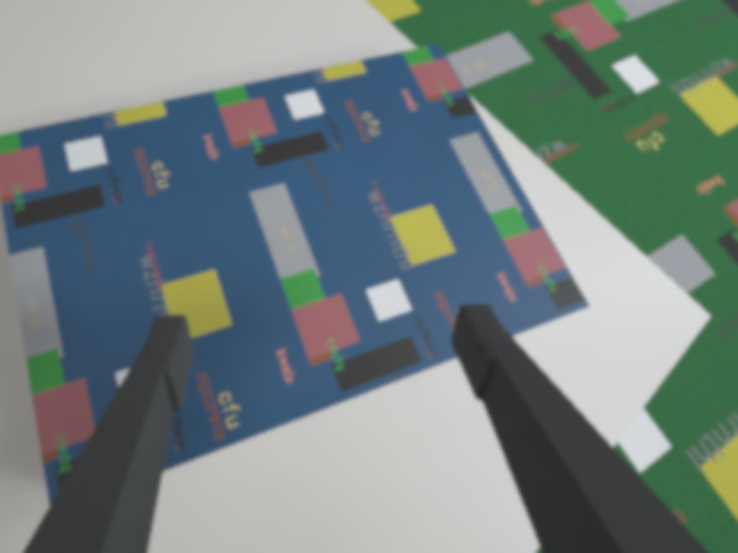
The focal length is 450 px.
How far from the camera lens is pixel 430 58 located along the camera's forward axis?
242mm

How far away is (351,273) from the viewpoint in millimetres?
193

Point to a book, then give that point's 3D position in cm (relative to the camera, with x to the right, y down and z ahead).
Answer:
[266,247], at (-4.5, -1.3, 18.5)

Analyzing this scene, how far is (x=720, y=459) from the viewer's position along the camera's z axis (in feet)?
0.797

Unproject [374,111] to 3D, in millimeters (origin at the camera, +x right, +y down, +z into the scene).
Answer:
(1, -84, 222)

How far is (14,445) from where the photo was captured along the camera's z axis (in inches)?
6.19

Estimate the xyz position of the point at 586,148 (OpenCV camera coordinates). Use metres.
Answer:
(0.124, -0.077, 0.284)

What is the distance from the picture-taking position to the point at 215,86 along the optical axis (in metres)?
0.228

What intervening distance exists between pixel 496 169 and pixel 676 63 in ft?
0.630

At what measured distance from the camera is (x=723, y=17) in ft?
1.167

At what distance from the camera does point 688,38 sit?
339 mm

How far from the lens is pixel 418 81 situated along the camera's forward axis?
23.5 cm
